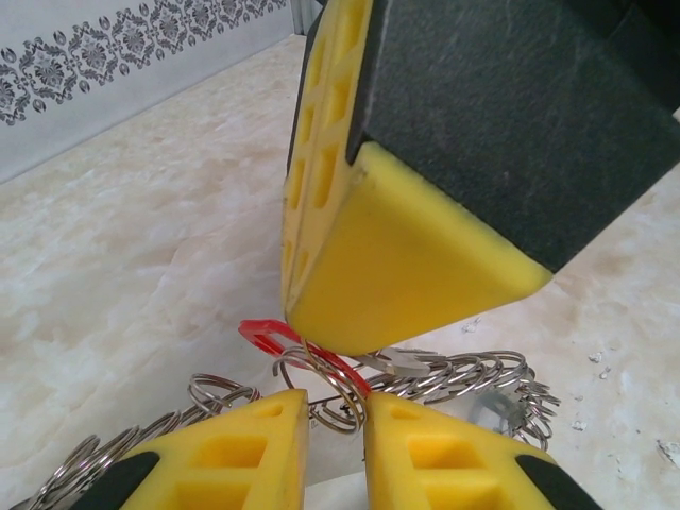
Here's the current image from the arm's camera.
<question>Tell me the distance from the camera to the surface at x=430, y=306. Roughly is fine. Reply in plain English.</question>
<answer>Approximately 64 mm.</answer>
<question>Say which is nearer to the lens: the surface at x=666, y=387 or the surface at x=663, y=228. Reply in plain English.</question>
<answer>The surface at x=666, y=387 is the nearer one.</answer>
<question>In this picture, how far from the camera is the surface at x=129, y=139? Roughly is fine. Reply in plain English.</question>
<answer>The camera is 493 mm from the surface at x=129, y=139.</answer>
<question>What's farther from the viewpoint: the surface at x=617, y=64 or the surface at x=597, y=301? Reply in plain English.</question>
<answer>the surface at x=597, y=301</answer>
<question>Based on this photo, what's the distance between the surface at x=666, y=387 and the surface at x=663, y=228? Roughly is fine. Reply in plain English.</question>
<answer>Close to 146 mm.</answer>
